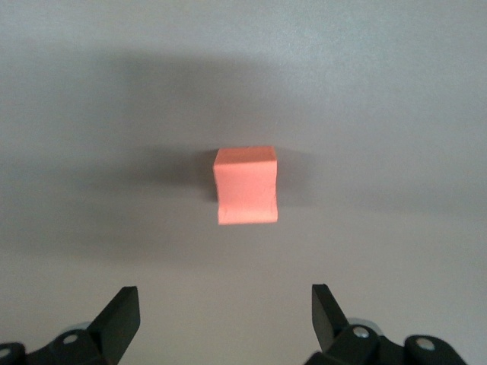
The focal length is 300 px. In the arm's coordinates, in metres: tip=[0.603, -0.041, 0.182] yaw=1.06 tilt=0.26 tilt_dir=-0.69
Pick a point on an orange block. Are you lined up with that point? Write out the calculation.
Orange block: at (245, 186)
Where the gripper would land: (238, 195)
Offset right in the image ≈ 0.006 m
Offset up in the image ≈ 0.009 m
Image right, in the arm's axes = (cos(yaw), sin(yaw)) = (cos(1.06), sin(1.06)) = (0.489, 0.872)
Image up, in the arm's axes = (-sin(yaw), cos(yaw)) = (-0.872, 0.489)
Move = offset right · image right + offset up · image up = 0.006 · (0.489, 0.872) + 0.009 · (-0.872, 0.489) = (-0.005, 0.010) m
New position = tip + move = (0.603, -0.041) + (-0.005, 0.010) = (0.598, -0.031) m
Distance to move = √((-0.005)² + 0.010²) = 0.011 m
Lined up (within 0.02 m)? 0.011 < 0.02, so yes
